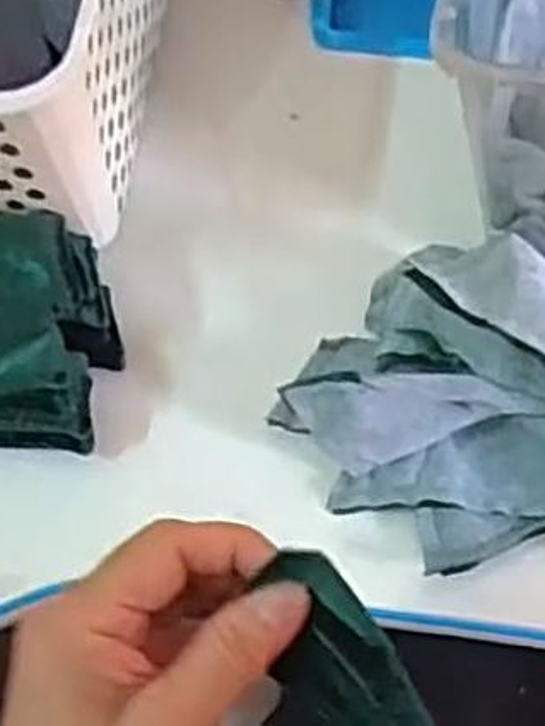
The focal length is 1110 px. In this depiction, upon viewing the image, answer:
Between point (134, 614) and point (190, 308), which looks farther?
point (190, 308)

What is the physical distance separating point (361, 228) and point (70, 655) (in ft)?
1.009

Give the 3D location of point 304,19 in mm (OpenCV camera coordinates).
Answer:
(20, -180, 638)

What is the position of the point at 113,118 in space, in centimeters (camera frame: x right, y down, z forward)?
(-6.9, -10.7, 54.1)

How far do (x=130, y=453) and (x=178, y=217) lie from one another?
0.125m

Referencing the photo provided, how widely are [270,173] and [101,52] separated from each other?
0.332 ft

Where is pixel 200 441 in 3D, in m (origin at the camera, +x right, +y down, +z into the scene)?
(-0.031, 0.036, 0.502)

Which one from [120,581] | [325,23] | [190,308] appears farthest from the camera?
[325,23]

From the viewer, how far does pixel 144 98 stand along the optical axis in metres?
0.608

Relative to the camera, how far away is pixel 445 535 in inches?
17.63

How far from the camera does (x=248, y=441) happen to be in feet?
1.630

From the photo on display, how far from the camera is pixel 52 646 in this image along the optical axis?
0.995 feet

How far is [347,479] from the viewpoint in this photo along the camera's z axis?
0.475 meters

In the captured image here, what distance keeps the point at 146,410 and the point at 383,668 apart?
0.740ft

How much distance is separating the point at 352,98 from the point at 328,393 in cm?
20.8

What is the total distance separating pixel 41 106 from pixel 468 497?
22.9 centimetres

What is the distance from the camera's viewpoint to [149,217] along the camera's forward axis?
1.846 feet

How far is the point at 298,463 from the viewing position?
1.589 ft

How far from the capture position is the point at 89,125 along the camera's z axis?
0.512 meters

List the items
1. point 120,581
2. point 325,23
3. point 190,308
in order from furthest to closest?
point 325,23 → point 190,308 → point 120,581

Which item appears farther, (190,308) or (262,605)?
(190,308)

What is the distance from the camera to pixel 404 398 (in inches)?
17.72
